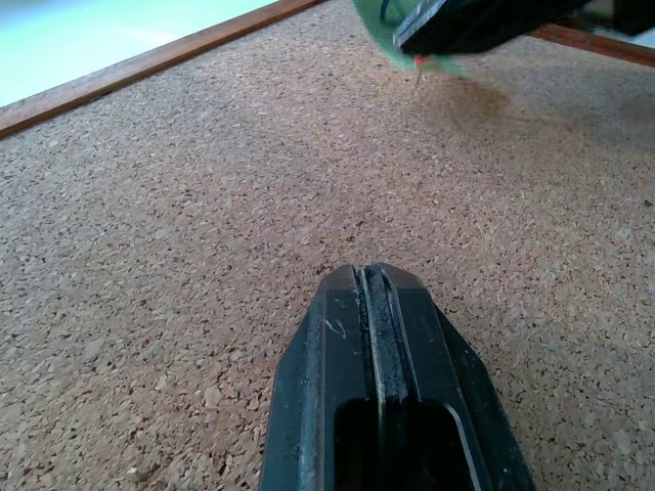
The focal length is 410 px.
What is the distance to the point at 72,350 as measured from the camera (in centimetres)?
9.9

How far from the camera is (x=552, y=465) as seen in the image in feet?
0.271

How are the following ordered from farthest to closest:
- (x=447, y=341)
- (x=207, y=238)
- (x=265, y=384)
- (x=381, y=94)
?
1. (x=381, y=94)
2. (x=207, y=238)
3. (x=265, y=384)
4. (x=447, y=341)

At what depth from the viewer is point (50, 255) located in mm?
118

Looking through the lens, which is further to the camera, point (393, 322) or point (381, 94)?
point (381, 94)

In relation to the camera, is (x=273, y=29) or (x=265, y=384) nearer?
(x=265, y=384)

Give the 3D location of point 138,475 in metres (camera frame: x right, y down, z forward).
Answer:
(-0.038, 0.046, 0.081)

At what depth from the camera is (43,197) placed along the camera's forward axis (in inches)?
5.30

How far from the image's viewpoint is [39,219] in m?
0.128

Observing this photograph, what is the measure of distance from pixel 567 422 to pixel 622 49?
217mm

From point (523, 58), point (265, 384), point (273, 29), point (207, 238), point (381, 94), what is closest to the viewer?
point (265, 384)

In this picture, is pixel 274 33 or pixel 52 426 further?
pixel 274 33

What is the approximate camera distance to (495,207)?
134 mm

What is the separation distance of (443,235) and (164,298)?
84 millimetres

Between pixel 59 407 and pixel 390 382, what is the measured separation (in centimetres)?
7.6

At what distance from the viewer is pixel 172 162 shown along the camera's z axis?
0.148 meters

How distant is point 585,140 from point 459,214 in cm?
7.4

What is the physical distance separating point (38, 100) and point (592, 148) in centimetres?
23.0

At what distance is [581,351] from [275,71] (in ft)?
0.565

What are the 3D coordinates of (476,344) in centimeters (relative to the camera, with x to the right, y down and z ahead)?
(3.8, 2.4, 10.1)

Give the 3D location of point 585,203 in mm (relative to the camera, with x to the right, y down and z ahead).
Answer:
(88, -15, 135)

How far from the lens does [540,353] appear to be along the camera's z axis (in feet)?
0.325

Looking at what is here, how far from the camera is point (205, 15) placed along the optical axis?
235mm
